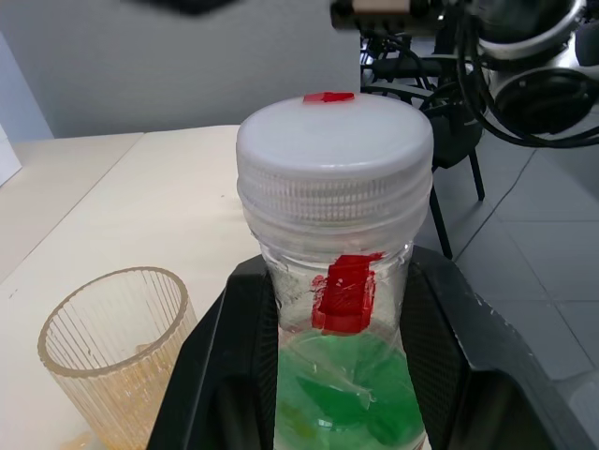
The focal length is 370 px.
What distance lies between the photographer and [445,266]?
7.5cm

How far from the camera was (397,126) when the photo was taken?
67 millimetres

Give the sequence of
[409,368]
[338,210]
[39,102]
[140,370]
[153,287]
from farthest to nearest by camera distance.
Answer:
1. [39,102]
2. [153,287]
3. [140,370]
4. [409,368]
5. [338,210]

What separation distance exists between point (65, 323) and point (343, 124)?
0.18 m

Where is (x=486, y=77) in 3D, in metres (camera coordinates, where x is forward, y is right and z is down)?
(0.268, 0.137, -0.107)

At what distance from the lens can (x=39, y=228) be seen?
42.1 cm

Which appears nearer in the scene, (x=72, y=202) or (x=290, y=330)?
(x=290, y=330)

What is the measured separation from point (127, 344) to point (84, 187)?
0.36 meters

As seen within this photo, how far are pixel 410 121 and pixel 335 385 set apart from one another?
6.6 centimetres

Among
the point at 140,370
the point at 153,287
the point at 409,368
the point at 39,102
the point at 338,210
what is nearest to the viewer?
the point at 338,210

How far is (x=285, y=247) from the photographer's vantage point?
68mm

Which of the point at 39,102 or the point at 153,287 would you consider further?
the point at 39,102

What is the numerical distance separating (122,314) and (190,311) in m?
0.05

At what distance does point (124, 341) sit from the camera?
0.679 ft

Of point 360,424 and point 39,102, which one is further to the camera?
point 39,102

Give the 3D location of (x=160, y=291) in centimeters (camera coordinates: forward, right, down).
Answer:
(20.7, -7.7, 3.7)

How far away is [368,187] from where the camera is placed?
2.32 inches

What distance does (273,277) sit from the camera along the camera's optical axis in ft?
0.26

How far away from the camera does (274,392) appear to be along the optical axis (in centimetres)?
7.5

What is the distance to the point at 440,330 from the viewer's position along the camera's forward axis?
6.3 cm

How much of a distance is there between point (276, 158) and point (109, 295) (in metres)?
0.18

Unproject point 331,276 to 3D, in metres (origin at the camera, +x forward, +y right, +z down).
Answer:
(0.068, 0.006, 0.009)

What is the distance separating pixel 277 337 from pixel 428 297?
0.111ft
